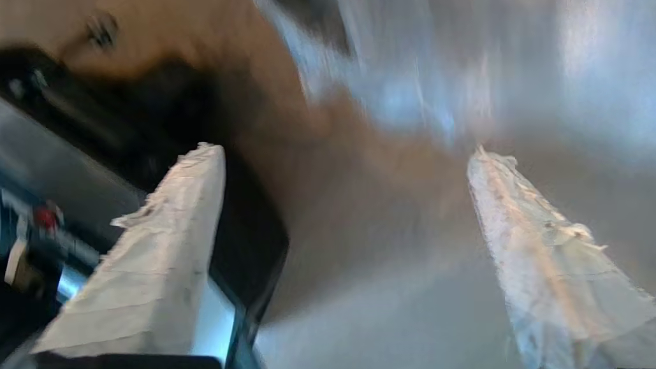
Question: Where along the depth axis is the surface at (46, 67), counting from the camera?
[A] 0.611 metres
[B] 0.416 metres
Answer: [B] 0.416 metres

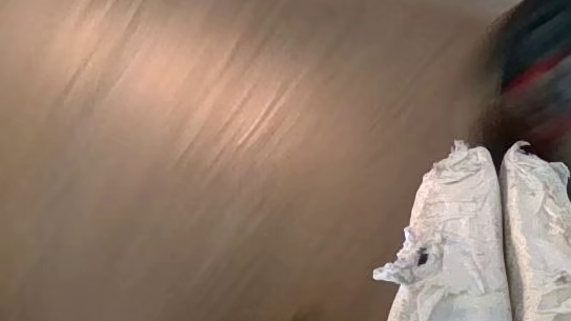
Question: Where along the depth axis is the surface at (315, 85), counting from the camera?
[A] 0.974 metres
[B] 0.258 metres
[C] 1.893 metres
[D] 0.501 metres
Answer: [A] 0.974 metres

